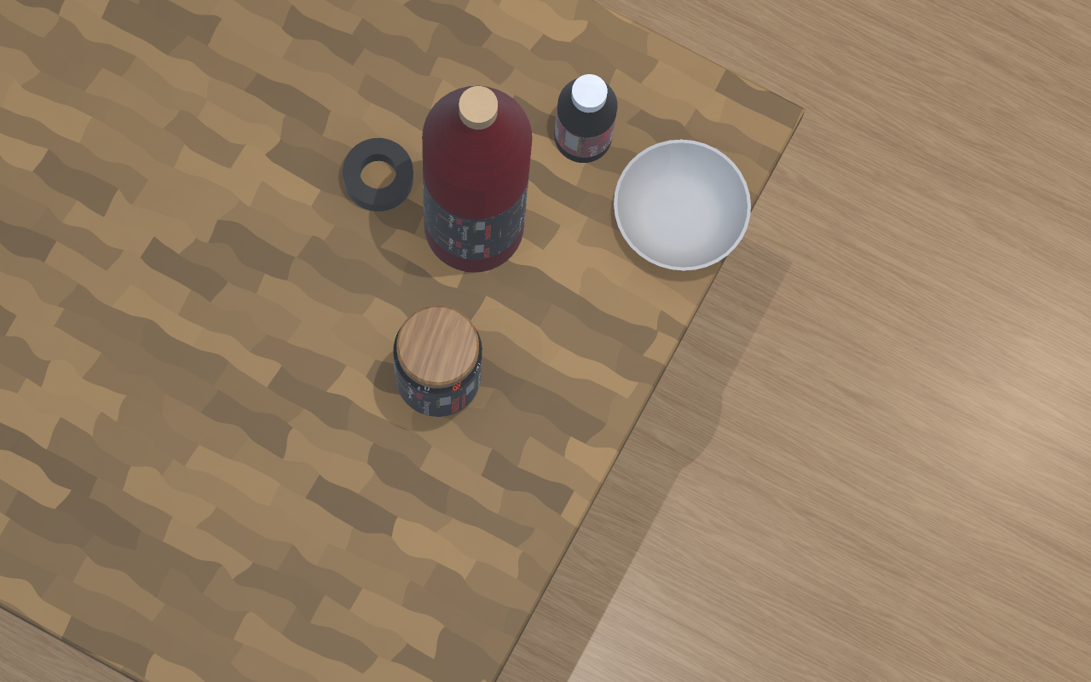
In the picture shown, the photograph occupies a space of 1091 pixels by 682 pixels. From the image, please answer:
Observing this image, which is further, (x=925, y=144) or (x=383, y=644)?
(x=925, y=144)

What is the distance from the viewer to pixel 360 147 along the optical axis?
246.0 centimetres

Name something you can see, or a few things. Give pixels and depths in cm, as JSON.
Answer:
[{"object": "bottle", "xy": [585, 118], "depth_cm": 239.5}]

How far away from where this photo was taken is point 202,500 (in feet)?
7.853

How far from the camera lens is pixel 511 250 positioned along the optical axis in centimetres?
244.0

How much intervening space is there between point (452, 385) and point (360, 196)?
0.219 metres

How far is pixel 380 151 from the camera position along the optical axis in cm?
246.0

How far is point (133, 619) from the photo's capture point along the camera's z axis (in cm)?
236.5

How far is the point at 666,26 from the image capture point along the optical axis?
3.329 metres

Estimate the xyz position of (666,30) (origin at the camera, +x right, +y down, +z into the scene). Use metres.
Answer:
(0.144, -0.368, 3.328)

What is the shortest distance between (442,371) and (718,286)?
0.977 meters

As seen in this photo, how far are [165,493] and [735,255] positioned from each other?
1.047m

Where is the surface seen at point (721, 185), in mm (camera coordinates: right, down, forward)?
(155, -137, 2470)

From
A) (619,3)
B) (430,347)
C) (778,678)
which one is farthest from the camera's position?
(619,3)

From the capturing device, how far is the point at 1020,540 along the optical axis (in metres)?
3.184

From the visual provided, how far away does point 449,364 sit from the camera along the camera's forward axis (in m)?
2.320

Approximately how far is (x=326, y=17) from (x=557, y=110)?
24.0 cm

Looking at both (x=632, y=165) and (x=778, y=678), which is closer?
(x=632, y=165)
